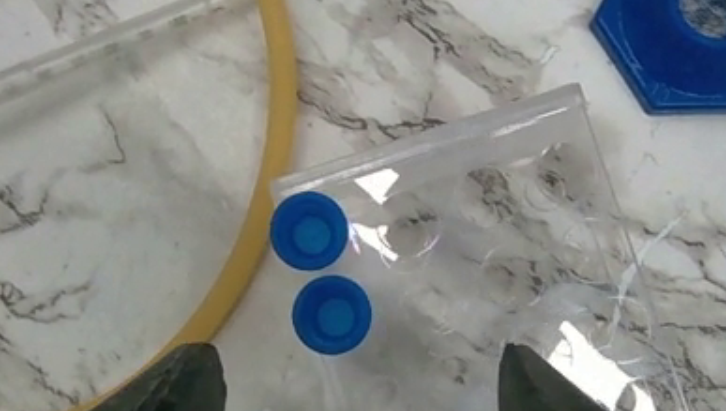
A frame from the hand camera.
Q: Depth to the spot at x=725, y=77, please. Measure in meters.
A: 0.21 meters.
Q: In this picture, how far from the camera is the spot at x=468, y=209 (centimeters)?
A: 22 centimeters.
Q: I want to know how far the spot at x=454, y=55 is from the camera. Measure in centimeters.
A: 23 centimeters.
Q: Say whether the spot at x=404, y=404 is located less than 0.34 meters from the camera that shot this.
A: Yes.
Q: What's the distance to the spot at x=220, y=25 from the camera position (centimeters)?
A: 23 centimeters.
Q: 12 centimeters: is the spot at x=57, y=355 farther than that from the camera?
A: Yes.
